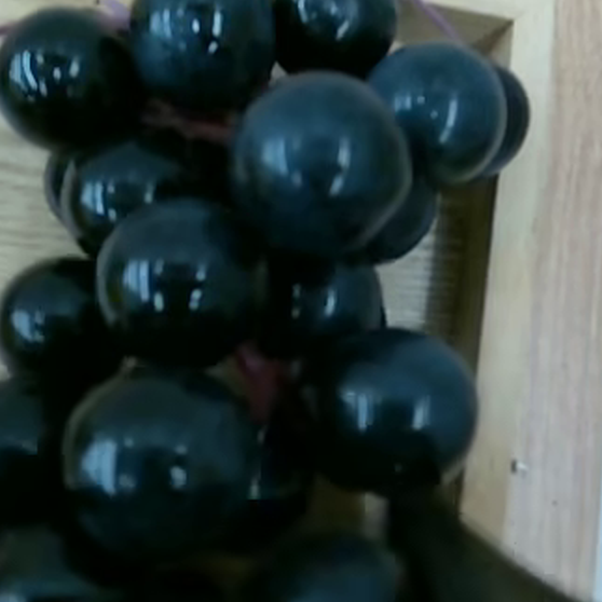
Query: Tell me the width of the grape at (239, 287) in the real world. (in inches)
Result: The grape at (239, 287) has a width of 0.8 inches.
Query: Estimate depth: the grape at (239, 287). (in inches)
Result: The estimated depth of the grape at (239, 287) from the camera is 3.3 inches.
